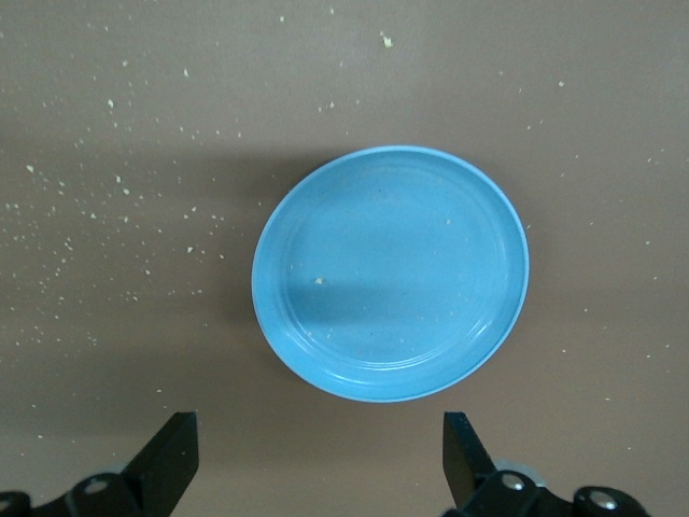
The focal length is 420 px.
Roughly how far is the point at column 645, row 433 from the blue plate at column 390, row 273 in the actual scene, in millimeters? Best guess: 318 millimeters.
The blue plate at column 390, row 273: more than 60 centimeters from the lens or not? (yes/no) no
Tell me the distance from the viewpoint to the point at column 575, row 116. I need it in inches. Roughly 11.4 inches.
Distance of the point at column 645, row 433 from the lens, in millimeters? Depth: 405 millimeters.
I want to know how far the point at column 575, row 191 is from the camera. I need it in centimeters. Roughly 31.0 centimeters.
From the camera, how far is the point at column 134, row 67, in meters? The point at column 134, row 67 sits about 0.256 meters away.
